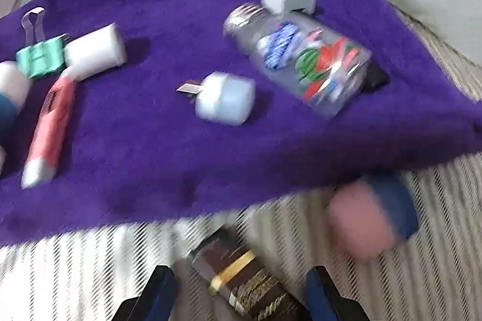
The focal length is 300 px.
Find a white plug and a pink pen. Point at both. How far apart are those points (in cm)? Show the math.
White plug: at (224, 99), depth ≈ 13.2 cm
Pink pen: at (50, 130), depth ≈ 13.5 cm
Gap in the image plane ≈ 9.6 cm
Depth gap = 13.5 - 13.2 = 0.3 cm
Distance = sqrt(gap in the image plane^2 + depth gap^2) = sqrt(9.6^2 + 0.3^2) = 9.6 cm
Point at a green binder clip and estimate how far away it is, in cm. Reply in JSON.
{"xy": [41, 57], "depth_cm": 16.4}
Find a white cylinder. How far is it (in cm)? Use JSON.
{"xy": [97, 53], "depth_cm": 14.8}
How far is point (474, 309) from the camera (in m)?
0.111
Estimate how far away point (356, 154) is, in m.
0.109
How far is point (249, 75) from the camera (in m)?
0.162
